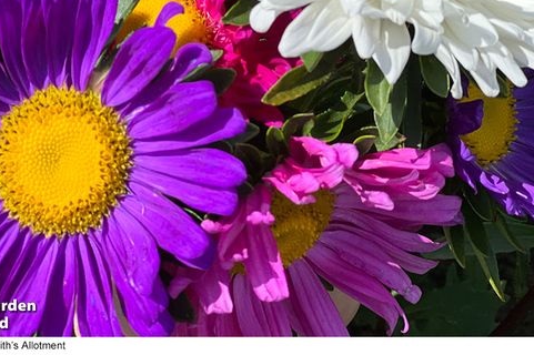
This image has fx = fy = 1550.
Estimate the actual length of the purple aster flower at (321,242).
The span of the purple aster flower at (321,242) along its longest direction is 6.2 centimetres.

